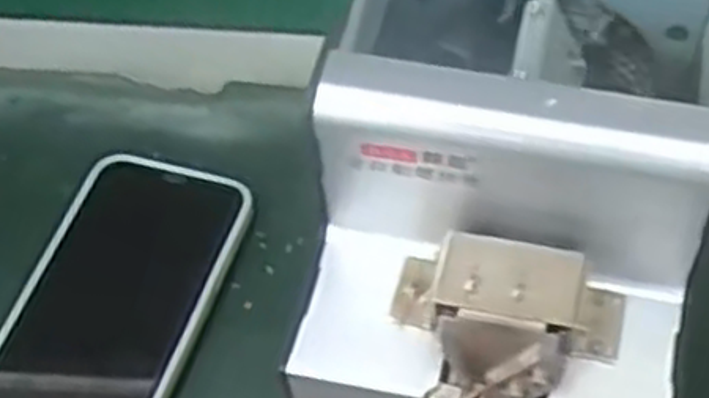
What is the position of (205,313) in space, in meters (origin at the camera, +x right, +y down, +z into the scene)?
(-0.059, 0.046, 0.442)

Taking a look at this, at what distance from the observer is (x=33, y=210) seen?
0.47 metres

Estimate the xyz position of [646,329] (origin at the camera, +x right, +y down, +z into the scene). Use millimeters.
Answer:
(94, 42, 342)

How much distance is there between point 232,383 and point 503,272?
143 millimetres

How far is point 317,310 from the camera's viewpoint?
35.6 cm

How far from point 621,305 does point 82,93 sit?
0.918 ft

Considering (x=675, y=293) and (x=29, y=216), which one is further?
(x=29, y=216)

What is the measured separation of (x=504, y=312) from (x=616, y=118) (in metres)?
0.07

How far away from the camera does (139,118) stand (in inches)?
19.85

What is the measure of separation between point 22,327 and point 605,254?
234mm

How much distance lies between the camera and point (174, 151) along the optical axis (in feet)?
1.60

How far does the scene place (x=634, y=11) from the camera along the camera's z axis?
0.37 m

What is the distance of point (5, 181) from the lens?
0.48 m

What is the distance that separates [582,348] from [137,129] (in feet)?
0.81

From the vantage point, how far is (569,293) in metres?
0.33

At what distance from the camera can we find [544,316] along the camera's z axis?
0.33 metres

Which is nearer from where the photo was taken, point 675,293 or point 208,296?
point 675,293

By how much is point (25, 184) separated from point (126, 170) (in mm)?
42

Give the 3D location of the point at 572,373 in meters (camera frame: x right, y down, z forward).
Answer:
(0.069, 0.055, 0.340)

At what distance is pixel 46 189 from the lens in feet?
1.56
